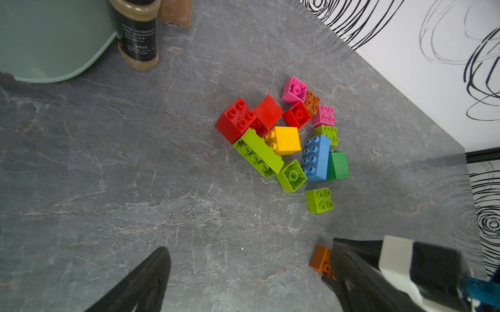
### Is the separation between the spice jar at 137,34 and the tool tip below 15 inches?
Yes

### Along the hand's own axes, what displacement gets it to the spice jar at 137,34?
Left 4.0 inches / up 4.3 inches / forward 5.0 inches

